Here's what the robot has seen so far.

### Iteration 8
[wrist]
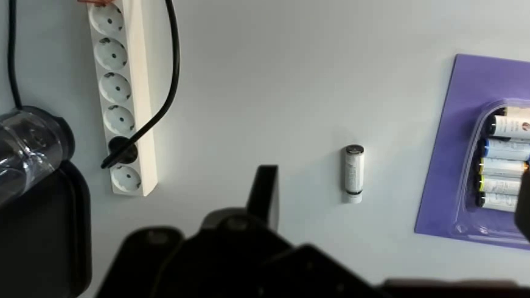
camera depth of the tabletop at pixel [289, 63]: 21.6 inches

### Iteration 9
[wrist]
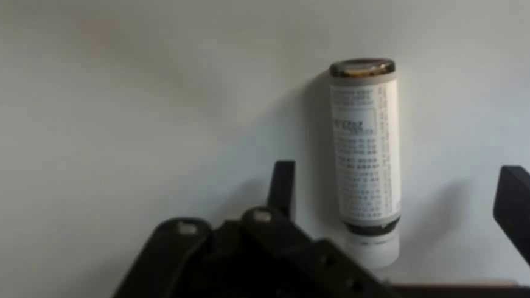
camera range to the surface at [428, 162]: 6.8 inches
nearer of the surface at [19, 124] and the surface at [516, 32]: The surface at [516, 32]
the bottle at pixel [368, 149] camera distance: 5.8 inches

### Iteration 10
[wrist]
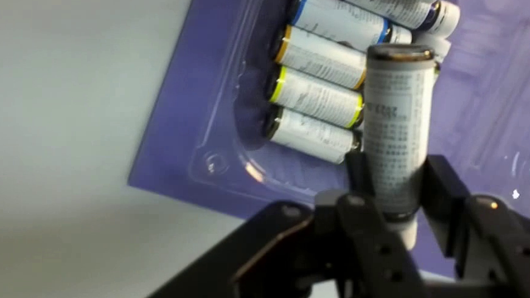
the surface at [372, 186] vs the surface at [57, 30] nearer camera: The surface at [372, 186]
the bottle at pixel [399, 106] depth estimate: 5.6 inches
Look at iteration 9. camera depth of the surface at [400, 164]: 6.2 inches
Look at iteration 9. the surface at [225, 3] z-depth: 6.4 inches
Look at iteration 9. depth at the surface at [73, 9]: 6.6 inches
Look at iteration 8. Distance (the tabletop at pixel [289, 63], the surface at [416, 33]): 6.1 inches
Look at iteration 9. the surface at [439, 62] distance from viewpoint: 6.3 inches
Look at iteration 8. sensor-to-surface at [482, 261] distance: 24.0 inches
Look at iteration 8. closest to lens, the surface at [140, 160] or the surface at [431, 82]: The surface at [431, 82]
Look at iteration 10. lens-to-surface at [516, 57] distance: 11.7 inches
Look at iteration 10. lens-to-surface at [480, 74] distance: 11.8 inches
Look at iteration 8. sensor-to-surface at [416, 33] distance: 19.8 inches
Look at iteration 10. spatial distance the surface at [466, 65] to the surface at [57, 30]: 10.2 inches
